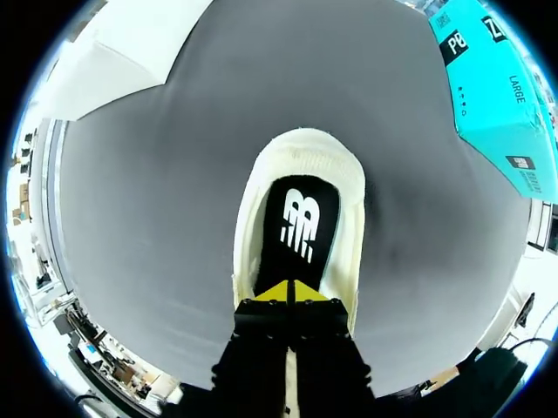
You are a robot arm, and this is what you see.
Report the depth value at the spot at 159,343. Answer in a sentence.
The depth of the spot at 159,343 is 23.9 cm.
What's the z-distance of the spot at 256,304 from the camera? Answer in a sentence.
The camera is separated from the spot at 256,304 by 7.5 cm.
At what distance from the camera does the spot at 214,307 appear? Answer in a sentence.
The spot at 214,307 appears at a camera distance of 20.6 cm.
